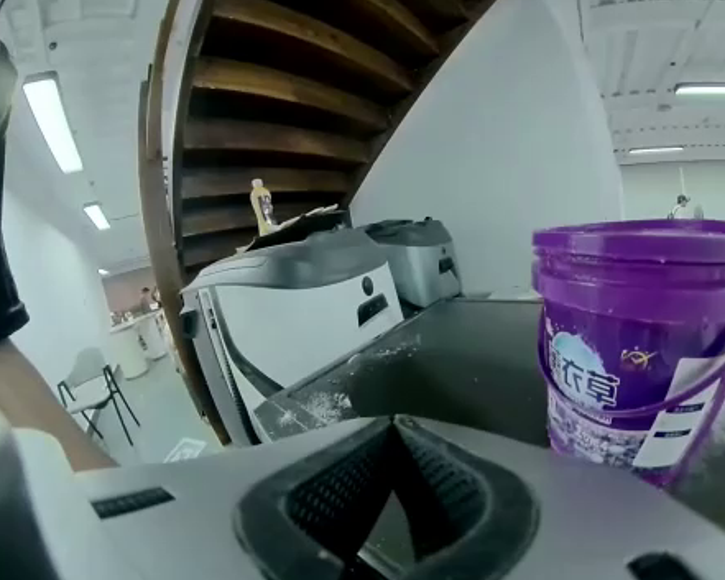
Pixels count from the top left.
Measure the straight-line distance from the spot at pixel column 257, row 308 to the spot at pixel column 553, row 207.
A) 71.9 cm
B) 263.0 cm
C) 137.5 cm
D) 503.1 cm
C
Out of the spot at pixel column 553, row 207 and the spot at pixel column 484, row 355, which is closer in?
A) the spot at pixel column 484, row 355
B) the spot at pixel column 553, row 207
A
From the spot at pixel column 421, row 303, how far is the spot at pixel column 508, row 173?
A) 85.0 cm
B) 137.6 cm
A
